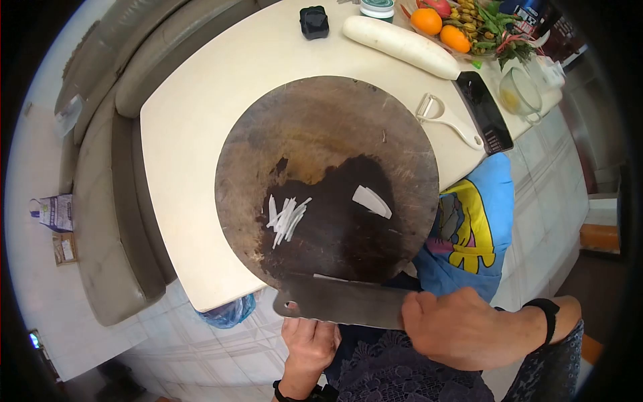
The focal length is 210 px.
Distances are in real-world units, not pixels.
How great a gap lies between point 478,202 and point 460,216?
57mm

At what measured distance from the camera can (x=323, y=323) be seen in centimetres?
20.6

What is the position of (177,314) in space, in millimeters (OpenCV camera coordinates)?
(-845, 613, 895)

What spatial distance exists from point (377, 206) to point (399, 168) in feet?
0.185

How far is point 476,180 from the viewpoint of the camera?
24.7cm

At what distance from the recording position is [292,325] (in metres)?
0.211

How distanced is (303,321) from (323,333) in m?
0.028

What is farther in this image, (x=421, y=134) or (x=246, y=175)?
(x=246, y=175)

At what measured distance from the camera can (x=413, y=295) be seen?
186mm

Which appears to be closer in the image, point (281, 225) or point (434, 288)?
point (281, 225)

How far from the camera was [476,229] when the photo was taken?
255 millimetres

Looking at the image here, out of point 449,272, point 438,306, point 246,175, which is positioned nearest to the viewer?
point 438,306

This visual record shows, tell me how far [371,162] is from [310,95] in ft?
0.422

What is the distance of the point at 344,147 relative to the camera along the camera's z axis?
0.251 metres

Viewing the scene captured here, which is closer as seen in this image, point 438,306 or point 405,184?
point 438,306

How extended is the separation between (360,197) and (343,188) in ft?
0.078

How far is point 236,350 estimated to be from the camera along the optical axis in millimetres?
842

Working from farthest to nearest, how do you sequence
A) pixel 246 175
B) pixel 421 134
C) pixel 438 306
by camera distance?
pixel 246 175 → pixel 421 134 → pixel 438 306

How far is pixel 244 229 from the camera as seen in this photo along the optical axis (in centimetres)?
26.9

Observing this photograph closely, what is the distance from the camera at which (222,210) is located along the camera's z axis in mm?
273

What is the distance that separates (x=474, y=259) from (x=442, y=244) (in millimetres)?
83

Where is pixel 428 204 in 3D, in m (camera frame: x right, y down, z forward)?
(0.136, -0.010, 0.233)

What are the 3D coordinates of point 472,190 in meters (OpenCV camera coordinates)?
(0.237, -0.034, 0.256)
